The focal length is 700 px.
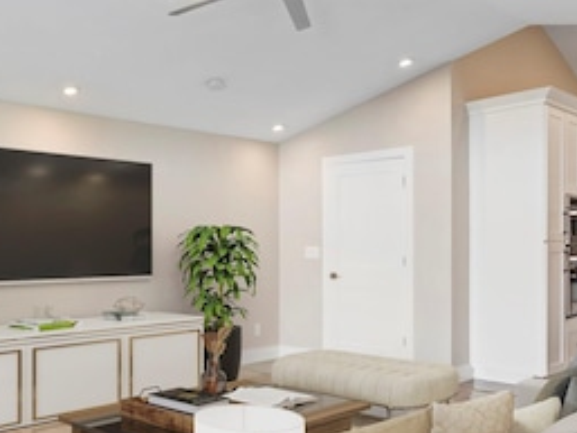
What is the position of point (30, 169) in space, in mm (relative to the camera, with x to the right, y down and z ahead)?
(-1999, -369, 5214)

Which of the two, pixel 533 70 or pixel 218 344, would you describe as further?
pixel 533 70

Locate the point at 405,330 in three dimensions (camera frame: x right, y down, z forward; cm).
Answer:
(104, 107, 674)

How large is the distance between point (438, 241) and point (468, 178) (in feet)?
2.24

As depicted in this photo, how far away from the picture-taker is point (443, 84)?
22.0ft

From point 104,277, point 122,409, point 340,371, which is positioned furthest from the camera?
point 104,277

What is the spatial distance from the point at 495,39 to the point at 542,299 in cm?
225

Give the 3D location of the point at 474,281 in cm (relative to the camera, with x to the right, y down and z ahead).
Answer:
(167, 62, 689)

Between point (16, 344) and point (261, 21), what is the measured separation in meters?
2.80

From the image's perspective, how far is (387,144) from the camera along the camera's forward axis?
23.0ft

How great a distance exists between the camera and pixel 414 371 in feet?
15.2

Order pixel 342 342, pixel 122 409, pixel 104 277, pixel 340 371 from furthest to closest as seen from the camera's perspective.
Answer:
pixel 342 342 → pixel 104 277 → pixel 340 371 → pixel 122 409

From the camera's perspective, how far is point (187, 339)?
570 centimetres

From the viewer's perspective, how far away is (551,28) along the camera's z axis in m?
7.71

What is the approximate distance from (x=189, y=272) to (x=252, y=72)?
1.92m

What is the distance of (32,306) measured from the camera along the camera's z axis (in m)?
5.28

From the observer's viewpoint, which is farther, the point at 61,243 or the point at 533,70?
the point at 533,70

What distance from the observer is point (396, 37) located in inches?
229

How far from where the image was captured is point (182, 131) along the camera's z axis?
6.62 metres

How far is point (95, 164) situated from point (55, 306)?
1.22m

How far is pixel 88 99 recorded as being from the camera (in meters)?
5.51

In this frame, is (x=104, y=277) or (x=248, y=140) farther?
(x=248, y=140)

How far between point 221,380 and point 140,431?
2.06 feet
